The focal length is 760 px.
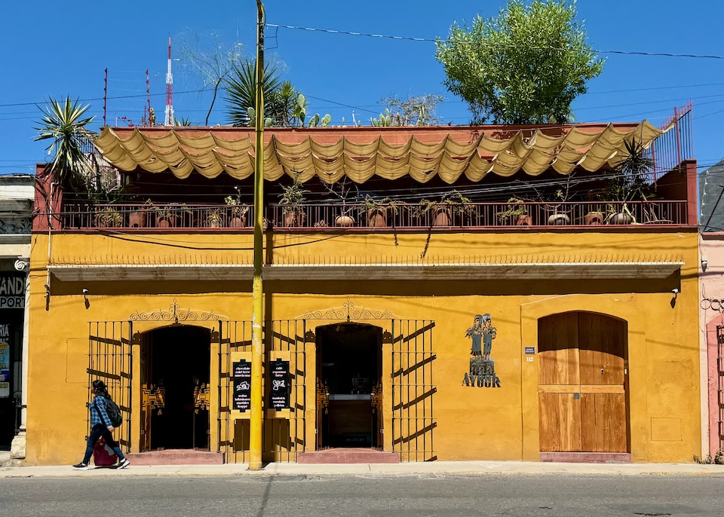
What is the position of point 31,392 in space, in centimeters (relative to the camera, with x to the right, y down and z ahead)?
(-635, 257, 1457)

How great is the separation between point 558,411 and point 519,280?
265 centimetres

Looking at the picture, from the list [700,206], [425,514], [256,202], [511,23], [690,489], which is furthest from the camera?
[511,23]

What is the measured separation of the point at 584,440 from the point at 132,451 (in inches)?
341

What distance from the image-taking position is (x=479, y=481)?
12219mm

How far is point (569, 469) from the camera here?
44.7ft

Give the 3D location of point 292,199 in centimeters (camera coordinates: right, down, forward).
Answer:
(-144, -123, 1577)

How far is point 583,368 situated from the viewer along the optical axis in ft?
48.6

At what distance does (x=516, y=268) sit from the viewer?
14.5 m

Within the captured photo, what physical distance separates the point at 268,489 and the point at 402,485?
2.06 meters

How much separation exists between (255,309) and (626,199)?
8.10m

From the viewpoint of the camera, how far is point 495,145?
658 inches

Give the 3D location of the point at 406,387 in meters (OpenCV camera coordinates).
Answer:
(0.87, 2.50, 14.63)

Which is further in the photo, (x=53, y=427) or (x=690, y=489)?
(x=53, y=427)

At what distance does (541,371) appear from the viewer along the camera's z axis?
584 inches

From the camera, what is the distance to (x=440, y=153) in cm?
1616

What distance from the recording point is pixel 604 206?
1617cm

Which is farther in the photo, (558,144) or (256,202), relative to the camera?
(558,144)

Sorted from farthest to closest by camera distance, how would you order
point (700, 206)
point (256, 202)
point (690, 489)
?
point (700, 206) → point (256, 202) → point (690, 489)

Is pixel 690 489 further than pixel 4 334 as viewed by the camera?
No

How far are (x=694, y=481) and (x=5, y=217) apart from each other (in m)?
13.8

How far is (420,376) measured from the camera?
14664mm

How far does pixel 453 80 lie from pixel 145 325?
15.0 m
